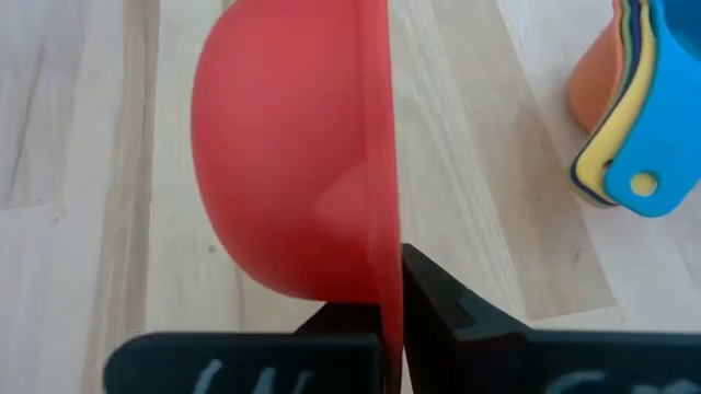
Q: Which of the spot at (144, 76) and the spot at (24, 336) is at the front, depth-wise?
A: the spot at (24, 336)
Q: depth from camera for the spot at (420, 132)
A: 8 inches
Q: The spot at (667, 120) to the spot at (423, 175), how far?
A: 4 inches
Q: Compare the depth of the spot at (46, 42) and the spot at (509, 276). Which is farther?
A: the spot at (46, 42)
